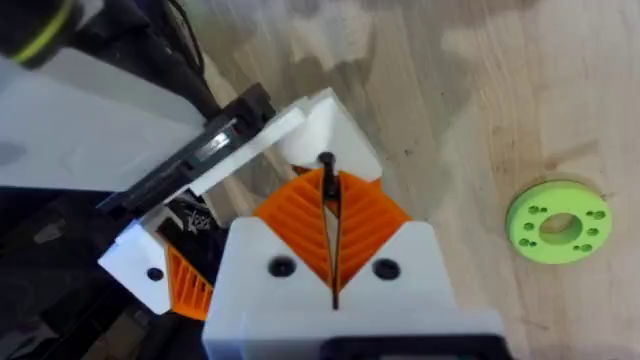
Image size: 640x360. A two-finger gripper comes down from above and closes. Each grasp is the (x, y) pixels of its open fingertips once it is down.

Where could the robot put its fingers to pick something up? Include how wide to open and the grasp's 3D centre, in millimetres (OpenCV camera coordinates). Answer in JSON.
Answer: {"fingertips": [[502, 243], [550, 220]], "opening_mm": 52, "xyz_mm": [210, 60, 382]}

